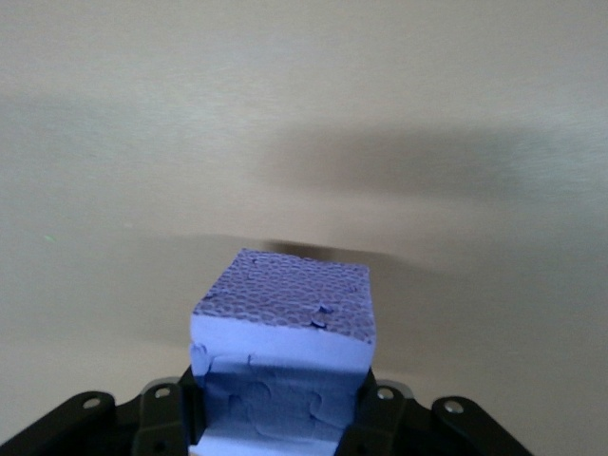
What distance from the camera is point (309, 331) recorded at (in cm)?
11.3

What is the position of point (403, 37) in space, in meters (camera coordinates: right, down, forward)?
(0.045, -0.090, 0.169)

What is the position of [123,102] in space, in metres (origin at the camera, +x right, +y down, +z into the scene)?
(-0.093, -0.066, 0.186)

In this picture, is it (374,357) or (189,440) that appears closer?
(189,440)

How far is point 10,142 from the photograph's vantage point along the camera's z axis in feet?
0.644

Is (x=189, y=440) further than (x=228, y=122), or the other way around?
(x=228, y=122)

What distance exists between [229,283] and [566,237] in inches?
6.63

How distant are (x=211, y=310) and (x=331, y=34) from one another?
0.136m

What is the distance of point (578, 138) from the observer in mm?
174

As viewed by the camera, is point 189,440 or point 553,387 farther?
point 553,387

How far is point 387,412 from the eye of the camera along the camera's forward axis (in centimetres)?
10.6

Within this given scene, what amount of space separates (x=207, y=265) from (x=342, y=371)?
11.3cm

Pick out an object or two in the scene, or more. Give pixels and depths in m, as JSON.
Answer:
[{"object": "purple matte foam cube", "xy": [280, 353], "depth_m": 0.117}]

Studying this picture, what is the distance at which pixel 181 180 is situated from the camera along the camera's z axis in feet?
0.636

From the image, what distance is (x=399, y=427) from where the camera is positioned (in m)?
0.100

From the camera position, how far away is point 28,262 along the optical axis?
0.213m

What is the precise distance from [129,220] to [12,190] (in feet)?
0.224

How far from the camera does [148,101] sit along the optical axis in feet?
0.608
